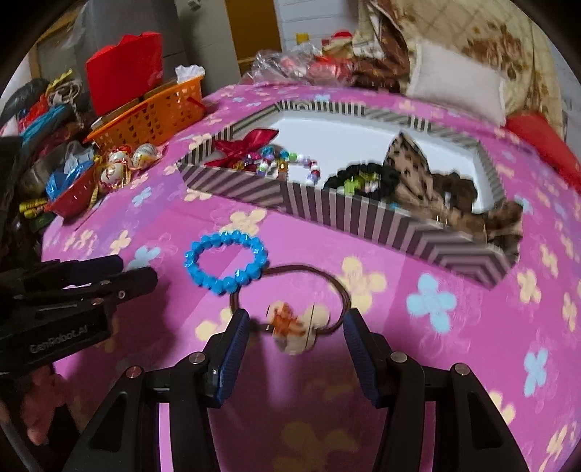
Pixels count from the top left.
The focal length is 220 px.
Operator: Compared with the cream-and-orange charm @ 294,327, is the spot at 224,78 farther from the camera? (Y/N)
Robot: Y
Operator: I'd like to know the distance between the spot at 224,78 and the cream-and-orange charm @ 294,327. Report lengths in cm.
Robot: roughly 166.7 cm
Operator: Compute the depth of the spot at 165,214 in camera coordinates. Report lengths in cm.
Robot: roughly 21.8 cm
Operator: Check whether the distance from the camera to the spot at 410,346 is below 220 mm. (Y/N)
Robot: Y
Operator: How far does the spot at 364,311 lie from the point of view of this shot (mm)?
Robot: roughly 128 mm
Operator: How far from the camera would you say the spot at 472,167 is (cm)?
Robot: roughly 21.0 cm
